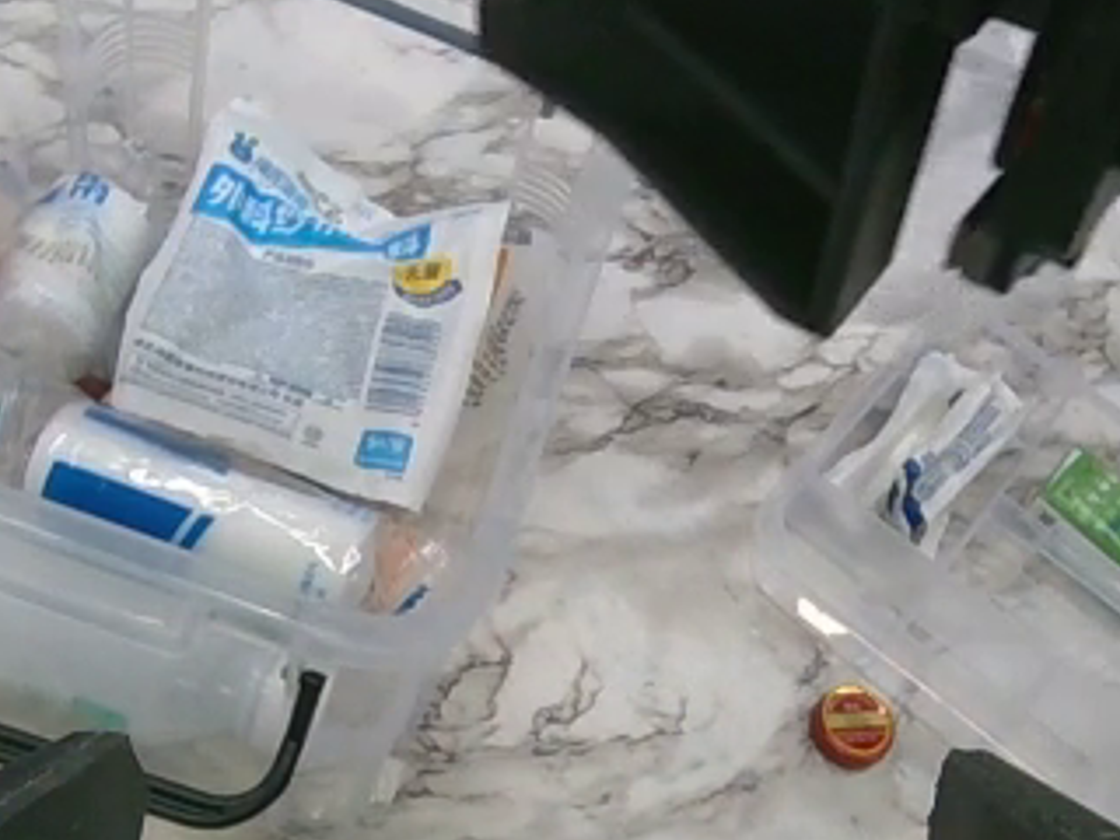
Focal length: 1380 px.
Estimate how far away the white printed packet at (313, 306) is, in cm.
36.5
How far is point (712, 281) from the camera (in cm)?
50.8
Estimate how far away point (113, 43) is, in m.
0.44
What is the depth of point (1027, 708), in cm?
45.1
